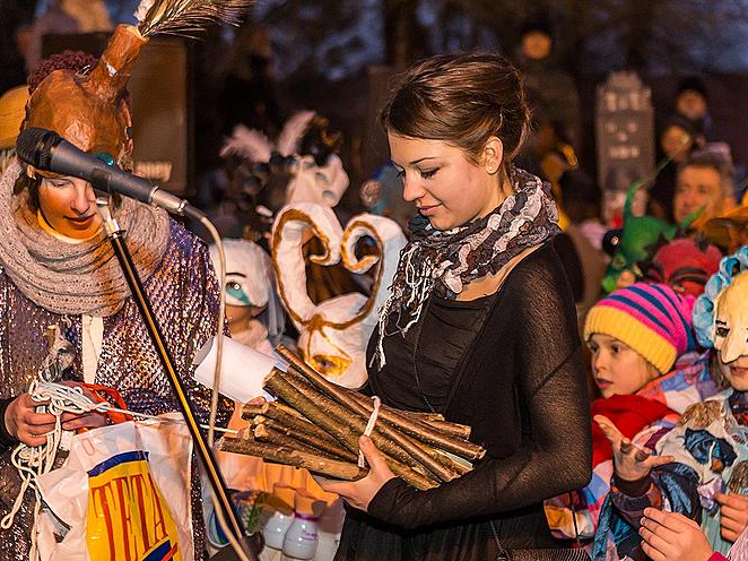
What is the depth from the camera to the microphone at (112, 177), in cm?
271.3
